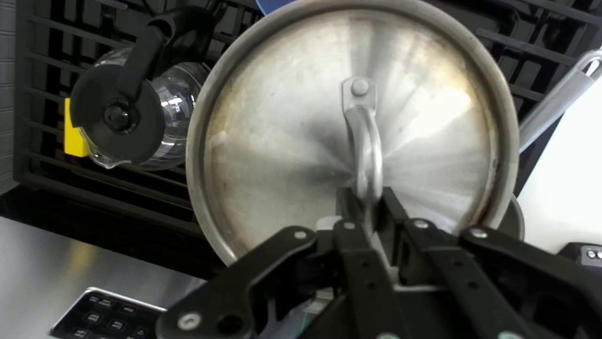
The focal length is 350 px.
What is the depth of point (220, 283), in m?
0.096
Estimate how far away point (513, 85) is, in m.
0.449
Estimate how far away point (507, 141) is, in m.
0.190
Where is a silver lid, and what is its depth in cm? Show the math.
Location: (270, 157)
Endpoints: (187, 142), (511, 98)
Size in pixels = √((511 - 187)² + (142 - 98)²) = 327 px
Physical size ≈ 18.2 cm
Distance = focal length × physical size / size in pixels = 350 × 18.2 / 327 = 19.5 cm
